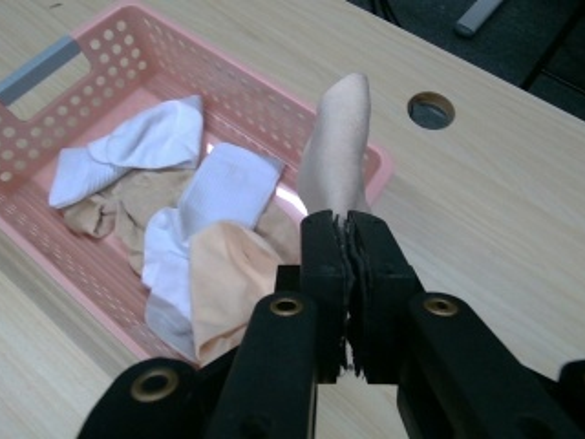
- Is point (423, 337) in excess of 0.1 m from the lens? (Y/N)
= N
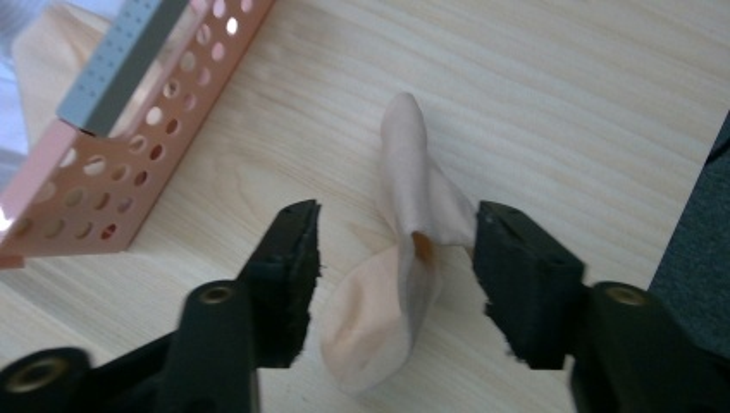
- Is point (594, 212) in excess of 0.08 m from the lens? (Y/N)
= Y
